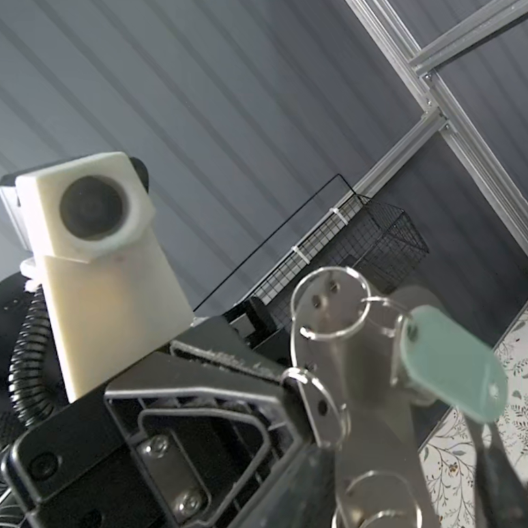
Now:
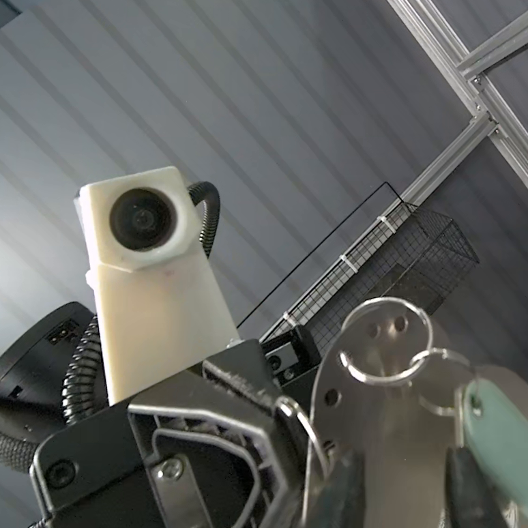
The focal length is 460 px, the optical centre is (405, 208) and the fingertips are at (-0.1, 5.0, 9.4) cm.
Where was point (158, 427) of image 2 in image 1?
[144, 408]
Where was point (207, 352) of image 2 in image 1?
[169, 335]
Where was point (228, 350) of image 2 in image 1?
[194, 330]
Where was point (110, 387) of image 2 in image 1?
[67, 377]
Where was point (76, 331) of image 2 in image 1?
[22, 304]
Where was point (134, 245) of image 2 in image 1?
[85, 234]
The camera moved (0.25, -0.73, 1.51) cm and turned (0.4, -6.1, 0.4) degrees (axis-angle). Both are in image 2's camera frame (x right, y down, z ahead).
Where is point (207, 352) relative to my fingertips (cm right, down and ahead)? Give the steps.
Match in image 1: (169, 335)
Lens distortion: small
Corrected for the turn = (169, 335) rotated by (-0.4, 6.1, -0.4) degrees = (228, 334)
Parallax in x = 228 - 207 = 21 px
Pixels from centre = 228 - 405 = -177 px
Depth = (focal length * move right - pixels from centre * move ahead) / parallax = (460 * 0.25 - (-177) * 1.51) / 21 = (115 - (-267.27)) / 21 = 382.27 / 21 = 18.2 cm
Right of the camera ≈ -7.8 cm
Down from the camera ≈ 5.3 cm
Offset = (right, down, depth) - fingertips = (-7.8, 5.3, 18.2) - (-0.1, 5.0, 9.4) = (-7.7, 0.3, 8.8) cm
Is that point where the fingertips would close? no
